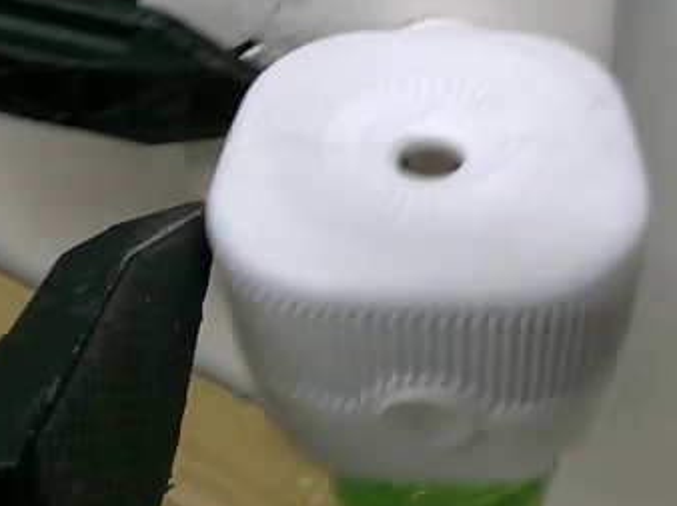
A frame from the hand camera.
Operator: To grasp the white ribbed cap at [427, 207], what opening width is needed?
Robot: approx. 4.9 cm
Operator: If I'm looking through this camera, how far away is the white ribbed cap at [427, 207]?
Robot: approx. 9.3 cm
